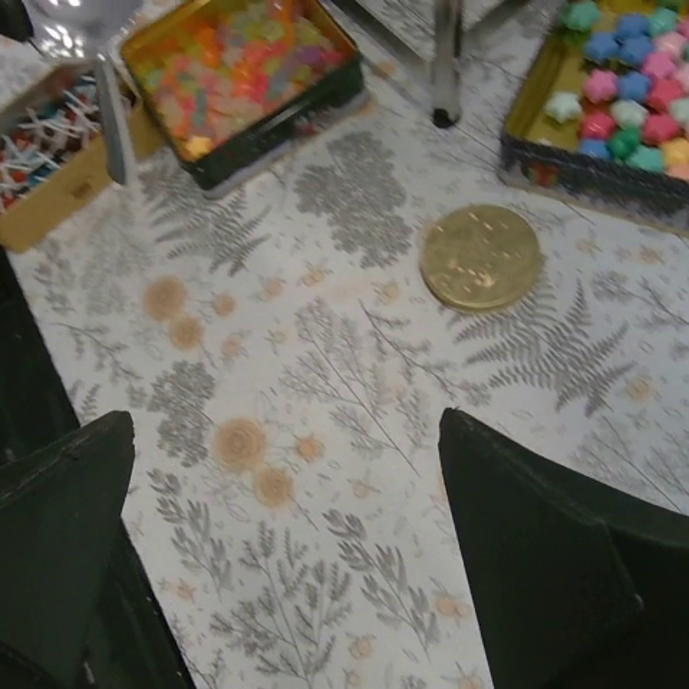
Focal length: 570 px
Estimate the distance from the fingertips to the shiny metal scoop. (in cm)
15.5 centimetres
